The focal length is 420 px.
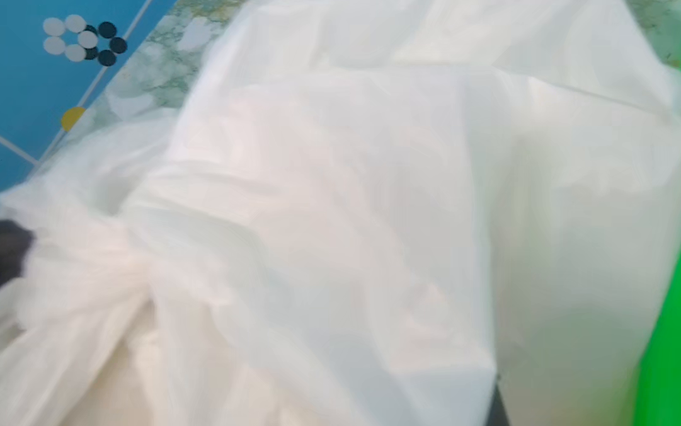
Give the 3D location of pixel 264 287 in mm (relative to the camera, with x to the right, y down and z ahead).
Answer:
(-14, 14, 100)

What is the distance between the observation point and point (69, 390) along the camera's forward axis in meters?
0.128

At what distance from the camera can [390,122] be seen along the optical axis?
0.347 ft

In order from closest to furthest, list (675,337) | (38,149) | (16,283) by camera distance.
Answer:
1. (675,337)
2. (16,283)
3. (38,149)

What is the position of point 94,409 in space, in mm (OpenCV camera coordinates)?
(-54, 42, 128)

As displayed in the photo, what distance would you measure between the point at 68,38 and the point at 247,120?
50.5cm

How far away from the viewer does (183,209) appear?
122mm

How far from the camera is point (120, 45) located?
567mm

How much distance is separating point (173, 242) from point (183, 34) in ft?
1.361

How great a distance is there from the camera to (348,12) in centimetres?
14.6

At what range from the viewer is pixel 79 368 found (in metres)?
0.128

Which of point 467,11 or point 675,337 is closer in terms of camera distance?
point 675,337

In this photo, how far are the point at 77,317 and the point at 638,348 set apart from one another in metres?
0.145

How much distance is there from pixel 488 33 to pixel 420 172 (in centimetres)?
7.1

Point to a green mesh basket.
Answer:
(670,307)

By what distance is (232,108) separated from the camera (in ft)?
0.440

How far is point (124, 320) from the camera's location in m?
0.128

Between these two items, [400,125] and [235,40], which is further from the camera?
[235,40]
